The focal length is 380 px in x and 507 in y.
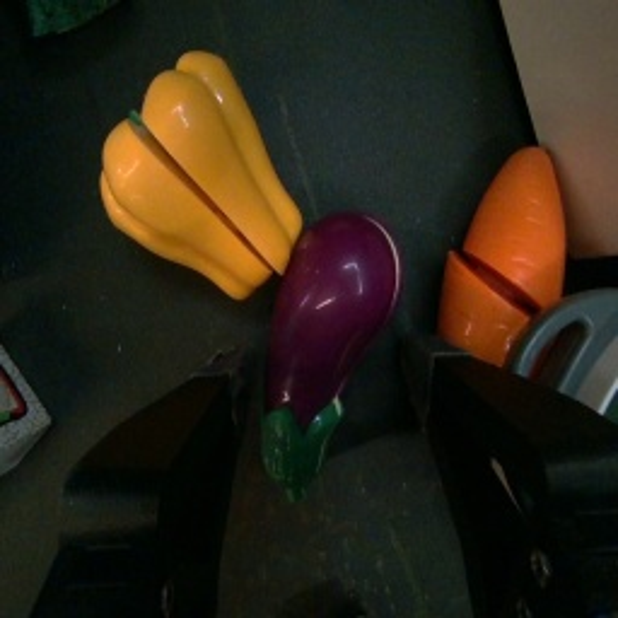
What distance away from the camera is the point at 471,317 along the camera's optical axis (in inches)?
4.98

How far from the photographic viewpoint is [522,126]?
6.03 inches

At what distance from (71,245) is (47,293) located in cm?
1.8

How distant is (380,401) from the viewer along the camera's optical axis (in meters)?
0.16

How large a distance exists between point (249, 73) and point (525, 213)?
0.11 meters

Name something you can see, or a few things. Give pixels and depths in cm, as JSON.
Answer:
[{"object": "orange carrot", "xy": [503, 242], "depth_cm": 12.8}, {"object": "yellow pepper", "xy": [199, 175], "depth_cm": 10.9}, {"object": "eggplant", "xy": [331, 310], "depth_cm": 12.0}]

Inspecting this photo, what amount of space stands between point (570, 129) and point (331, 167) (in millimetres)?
84

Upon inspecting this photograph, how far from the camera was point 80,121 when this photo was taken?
152mm

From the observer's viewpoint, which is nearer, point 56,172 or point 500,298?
point 500,298

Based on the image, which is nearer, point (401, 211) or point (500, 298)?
point (500, 298)

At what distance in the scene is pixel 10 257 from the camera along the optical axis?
0.15 metres

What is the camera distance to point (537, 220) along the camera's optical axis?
0.420 feet

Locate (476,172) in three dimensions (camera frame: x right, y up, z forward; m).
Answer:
(0.067, 0.041, 0.154)

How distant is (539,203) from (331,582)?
5.35 inches

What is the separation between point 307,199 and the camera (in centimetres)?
15.3

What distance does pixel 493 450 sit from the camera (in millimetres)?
87

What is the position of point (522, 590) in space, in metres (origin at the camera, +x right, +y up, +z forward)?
(0.045, -0.045, 0.080)
